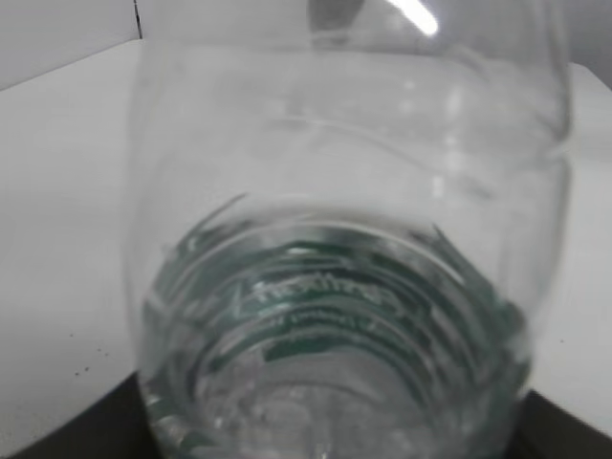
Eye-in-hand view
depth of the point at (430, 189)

It's 30.9 centimeters away.

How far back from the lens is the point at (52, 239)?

Looks like 25.1 centimeters.

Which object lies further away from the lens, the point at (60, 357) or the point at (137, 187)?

The point at (137, 187).

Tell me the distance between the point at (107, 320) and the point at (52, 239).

Approximately 7.7 centimeters.

